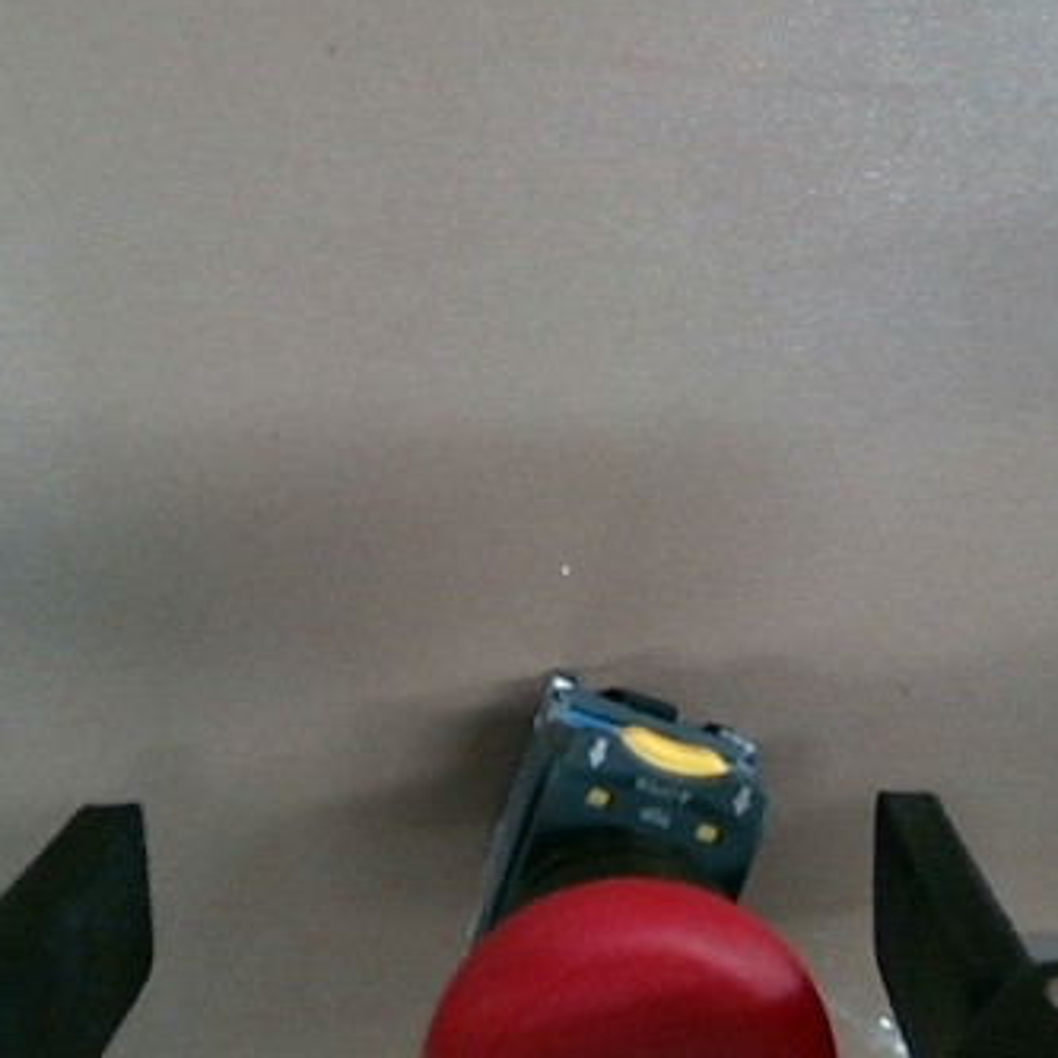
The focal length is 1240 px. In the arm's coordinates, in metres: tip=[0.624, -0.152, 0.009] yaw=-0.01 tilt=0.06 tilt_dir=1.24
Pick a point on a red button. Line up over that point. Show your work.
Red button: at (614, 1011)
Spot straight below the gripper: (517, 825)
Gap right in the picture ≈ 0.012 m
Gap up in the picture ≈ 0.001 m
Picture right, in the arm's axes = (cos(yaw), sin(yaw)) = (cos(-0.01), sin(-0.01)) = (1.000, -0.010)
Picture up, in the arm's axes = (-sin(yaw), cos(yaw)) = (0.010, 1.000)
Move = gap right × picture right + gap up × picture up = 0.012 × (1.000, -0.010) + 0.001 × (0.010, 1.000) = (0.012, 0.001) m
New position = tip + move = (0.624, -0.152) + (0.012, 0.001) = (0.636, -0.151) m
Length of the move = √(0.012² + 0.001²) = 0.012 m
Already lined up (within 0.02 m)? 0.012 < 0.02, so yes
